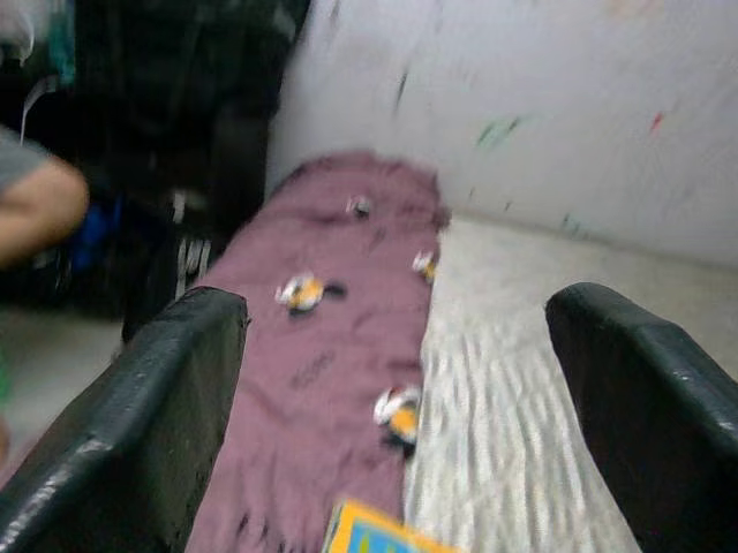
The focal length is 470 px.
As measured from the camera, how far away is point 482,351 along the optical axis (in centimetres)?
81.8

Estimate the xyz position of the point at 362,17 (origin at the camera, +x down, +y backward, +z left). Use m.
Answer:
(-0.690, -1.285, 0.015)

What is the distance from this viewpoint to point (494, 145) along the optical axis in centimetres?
137.1

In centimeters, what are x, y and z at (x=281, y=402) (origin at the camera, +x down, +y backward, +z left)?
(16.8, -60.9, 11.1)

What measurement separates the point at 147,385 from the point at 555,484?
2.070 ft

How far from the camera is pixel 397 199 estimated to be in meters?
1.27

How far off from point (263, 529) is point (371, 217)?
0.86 m

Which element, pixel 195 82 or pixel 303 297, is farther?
pixel 195 82

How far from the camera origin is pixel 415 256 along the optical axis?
1.07 meters

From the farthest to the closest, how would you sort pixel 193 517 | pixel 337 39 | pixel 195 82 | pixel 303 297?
pixel 337 39, pixel 195 82, pixel 303 297, pixel 193 517

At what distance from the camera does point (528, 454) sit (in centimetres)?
62.1

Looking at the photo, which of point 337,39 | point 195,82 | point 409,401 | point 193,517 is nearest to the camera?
point 193,517

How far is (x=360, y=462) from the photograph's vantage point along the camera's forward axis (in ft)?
1.78

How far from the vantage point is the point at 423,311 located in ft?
2.90

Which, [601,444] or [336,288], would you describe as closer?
[601,444]

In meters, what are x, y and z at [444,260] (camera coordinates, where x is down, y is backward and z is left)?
(-0.026, -1.131, -0.181)

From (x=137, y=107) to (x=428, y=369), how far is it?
87.2cm

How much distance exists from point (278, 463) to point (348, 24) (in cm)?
118.2

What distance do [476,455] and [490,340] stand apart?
0.28 m

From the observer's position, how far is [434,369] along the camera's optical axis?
75.2cm

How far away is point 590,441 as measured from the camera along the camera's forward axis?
8.9cm

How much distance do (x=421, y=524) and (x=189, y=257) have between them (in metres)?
0.93

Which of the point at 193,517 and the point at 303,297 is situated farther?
the point at 303,297
